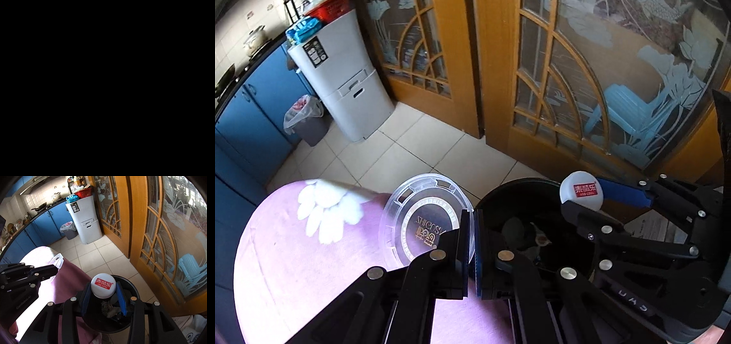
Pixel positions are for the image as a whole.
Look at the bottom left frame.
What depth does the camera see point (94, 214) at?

0.927 metres

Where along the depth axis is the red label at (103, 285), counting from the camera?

0.114 metres

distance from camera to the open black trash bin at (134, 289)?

0.247 metres

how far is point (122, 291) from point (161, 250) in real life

0.458 metres

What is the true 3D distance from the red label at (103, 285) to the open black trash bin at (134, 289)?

0.180 metres

